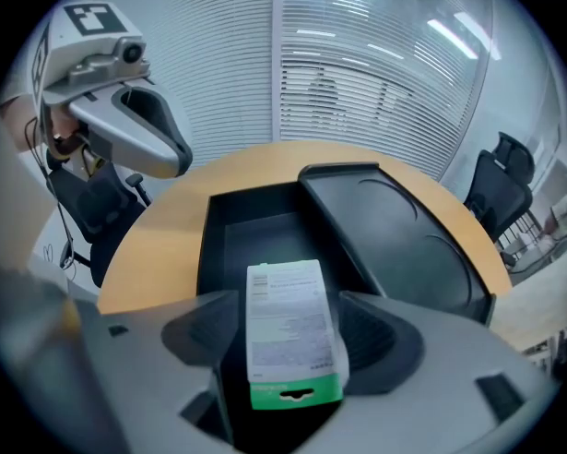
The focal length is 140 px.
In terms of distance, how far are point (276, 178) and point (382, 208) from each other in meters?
0.221

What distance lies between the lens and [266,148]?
1.381ft

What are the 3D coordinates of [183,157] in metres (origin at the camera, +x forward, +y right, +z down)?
(0.081, -0.072, -0.050)

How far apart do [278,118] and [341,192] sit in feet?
1.868

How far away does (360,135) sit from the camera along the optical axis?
56.0 cm

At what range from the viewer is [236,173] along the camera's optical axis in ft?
1.008

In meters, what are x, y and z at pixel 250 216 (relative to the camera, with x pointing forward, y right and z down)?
(0.196, -0.048, -0.015)

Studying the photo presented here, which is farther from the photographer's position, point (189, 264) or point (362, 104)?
point (362, 104)

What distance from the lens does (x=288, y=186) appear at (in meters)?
0.178

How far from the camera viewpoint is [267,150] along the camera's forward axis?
0.404 meters

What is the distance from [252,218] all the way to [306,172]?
3.94 inches

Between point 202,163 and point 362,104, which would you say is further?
point 202,163

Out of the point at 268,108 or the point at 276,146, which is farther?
the point at 268,108

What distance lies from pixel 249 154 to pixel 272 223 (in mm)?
292

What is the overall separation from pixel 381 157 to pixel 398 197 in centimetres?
45.4

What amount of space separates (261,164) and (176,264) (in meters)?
0.294

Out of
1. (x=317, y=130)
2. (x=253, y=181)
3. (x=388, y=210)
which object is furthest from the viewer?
(x=317, y=130)

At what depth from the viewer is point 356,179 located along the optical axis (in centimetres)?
18.1

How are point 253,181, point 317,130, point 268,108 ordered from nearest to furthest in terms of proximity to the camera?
point 253,181, point 268,108, point 317,130

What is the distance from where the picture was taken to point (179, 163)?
79 millimetres

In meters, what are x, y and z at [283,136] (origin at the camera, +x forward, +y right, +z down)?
(0.593, 0.001, -0.434)

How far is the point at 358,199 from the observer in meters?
0.155

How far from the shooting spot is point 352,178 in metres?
0.182
